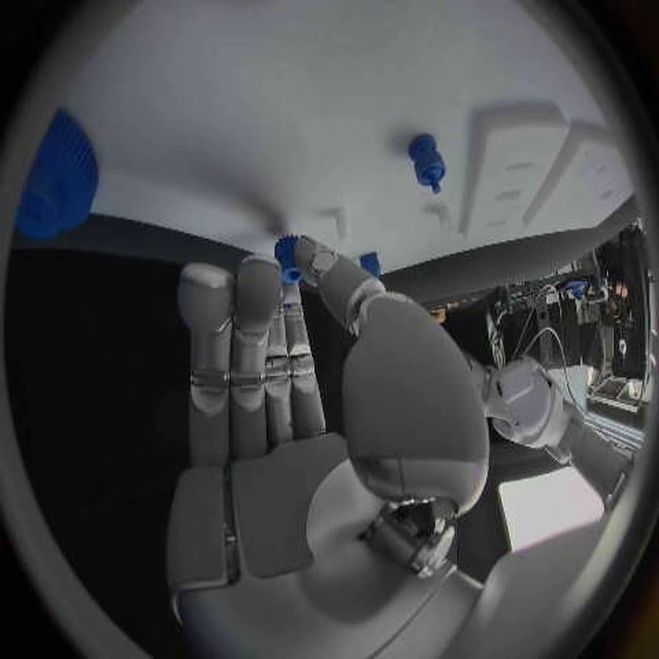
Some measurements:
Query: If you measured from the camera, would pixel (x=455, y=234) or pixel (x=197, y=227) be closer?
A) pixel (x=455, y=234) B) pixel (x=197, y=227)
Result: B) pixel (x=197, y=227)
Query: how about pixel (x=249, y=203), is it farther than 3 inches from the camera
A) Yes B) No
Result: A) Yes
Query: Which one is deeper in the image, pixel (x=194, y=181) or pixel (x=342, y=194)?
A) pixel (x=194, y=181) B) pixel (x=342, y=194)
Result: B) pixel (x=342, y=194)
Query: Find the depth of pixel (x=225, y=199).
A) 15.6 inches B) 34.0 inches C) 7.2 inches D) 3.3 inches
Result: D) 3.3 inches
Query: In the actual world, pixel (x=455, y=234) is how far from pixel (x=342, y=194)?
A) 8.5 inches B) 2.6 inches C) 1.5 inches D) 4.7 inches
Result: D) 4.7 inches
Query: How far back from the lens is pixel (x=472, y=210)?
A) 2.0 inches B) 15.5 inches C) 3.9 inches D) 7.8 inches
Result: C) 3.9 inches
